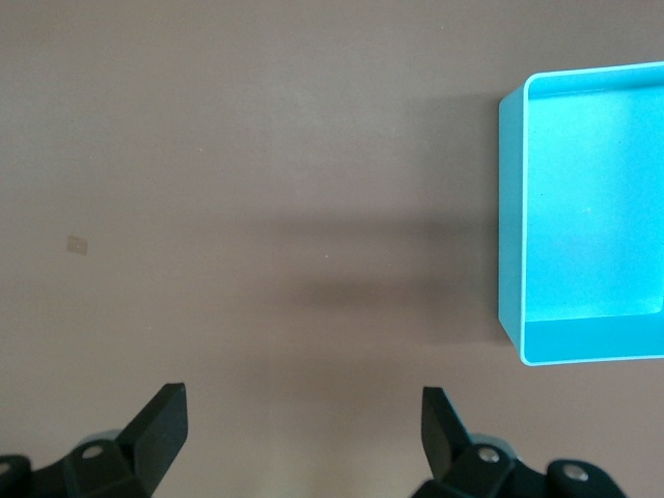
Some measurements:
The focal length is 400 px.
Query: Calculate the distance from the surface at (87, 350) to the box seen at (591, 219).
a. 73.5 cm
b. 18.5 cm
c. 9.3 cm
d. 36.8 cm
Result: a. 73.5 cm
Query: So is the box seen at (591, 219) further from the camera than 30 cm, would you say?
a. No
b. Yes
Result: b. Yes
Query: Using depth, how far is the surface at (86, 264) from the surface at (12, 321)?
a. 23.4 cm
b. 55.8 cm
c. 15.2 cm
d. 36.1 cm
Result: c. 15.2 cm
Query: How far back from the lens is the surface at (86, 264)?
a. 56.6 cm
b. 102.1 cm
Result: a. 56.6 cm
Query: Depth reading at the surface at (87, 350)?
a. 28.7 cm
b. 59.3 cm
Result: b. 59.3 cm
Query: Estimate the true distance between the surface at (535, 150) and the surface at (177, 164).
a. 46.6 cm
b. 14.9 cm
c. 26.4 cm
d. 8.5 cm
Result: a. 46.6 cm
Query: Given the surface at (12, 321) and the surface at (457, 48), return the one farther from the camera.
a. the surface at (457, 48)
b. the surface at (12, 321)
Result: b. the surface at (12, 321)
